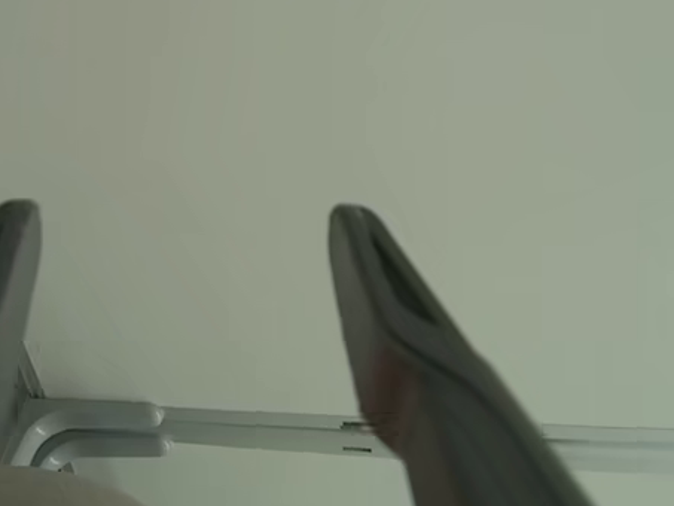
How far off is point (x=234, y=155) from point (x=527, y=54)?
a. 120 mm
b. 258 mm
b
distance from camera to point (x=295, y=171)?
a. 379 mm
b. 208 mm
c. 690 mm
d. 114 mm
c
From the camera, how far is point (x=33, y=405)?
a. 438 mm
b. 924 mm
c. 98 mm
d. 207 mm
b
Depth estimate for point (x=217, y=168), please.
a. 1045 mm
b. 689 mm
b
